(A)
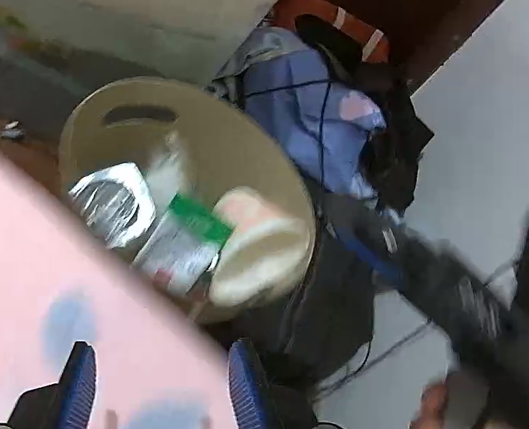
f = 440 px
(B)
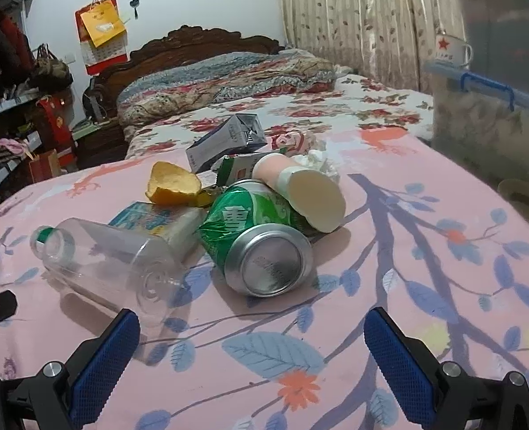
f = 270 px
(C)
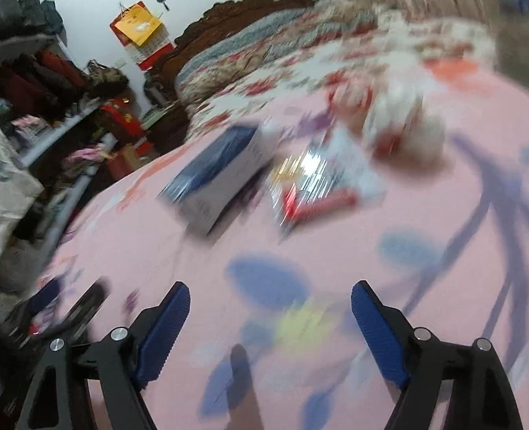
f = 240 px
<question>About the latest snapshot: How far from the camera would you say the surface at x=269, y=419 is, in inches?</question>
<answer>3.8</answer>
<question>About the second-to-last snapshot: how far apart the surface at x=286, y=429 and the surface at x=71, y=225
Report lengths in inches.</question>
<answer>9.5</answer>
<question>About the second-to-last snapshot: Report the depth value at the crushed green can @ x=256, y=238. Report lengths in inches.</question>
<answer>7.2</answer>
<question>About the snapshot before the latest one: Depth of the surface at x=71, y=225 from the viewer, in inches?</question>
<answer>8.2</answer>
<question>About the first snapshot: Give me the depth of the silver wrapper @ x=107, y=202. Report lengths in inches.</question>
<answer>11.8</answer>
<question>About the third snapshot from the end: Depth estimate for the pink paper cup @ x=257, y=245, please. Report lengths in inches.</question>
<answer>13.6</answer>
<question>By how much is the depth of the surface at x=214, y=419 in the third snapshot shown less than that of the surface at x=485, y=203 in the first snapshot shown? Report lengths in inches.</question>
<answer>27.8</answer>
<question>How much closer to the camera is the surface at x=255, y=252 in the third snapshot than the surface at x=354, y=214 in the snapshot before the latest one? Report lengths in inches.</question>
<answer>4.5</answer>
